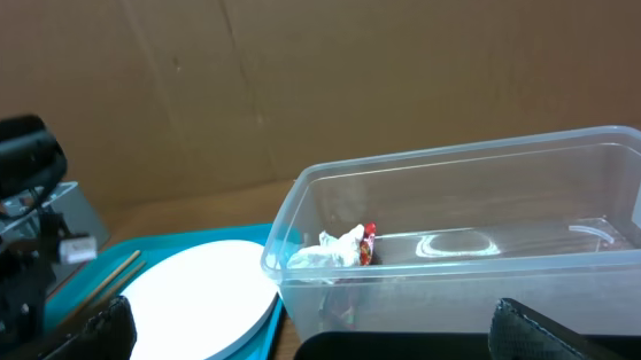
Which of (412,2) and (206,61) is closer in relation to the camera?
(412,2)

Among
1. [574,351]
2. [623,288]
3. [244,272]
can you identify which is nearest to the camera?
[574,351]

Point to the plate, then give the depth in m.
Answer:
(194,291), 0.413 m

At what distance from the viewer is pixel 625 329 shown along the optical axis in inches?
9.14

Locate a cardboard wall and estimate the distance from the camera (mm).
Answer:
(347, 69), 550 mm

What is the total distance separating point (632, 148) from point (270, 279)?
0.33 m

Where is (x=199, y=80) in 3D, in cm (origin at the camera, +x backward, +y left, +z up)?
(-57.8, 19.0, 15.5)

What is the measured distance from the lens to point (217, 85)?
57.9cm

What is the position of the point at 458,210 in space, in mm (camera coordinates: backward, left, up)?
(-403, -148, -33)

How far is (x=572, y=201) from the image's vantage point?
37.3 cm

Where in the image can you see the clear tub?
[475,205]

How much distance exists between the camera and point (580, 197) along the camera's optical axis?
369mm

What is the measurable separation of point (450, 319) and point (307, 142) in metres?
0.41

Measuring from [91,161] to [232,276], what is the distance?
0.43 metres

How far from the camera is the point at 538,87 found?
21.11 inches

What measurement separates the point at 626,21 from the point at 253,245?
55.5 cm

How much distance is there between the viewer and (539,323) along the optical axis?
7.8 cm

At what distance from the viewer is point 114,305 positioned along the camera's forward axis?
86 mm

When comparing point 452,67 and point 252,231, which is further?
point 452,67

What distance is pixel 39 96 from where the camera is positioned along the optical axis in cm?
61.6
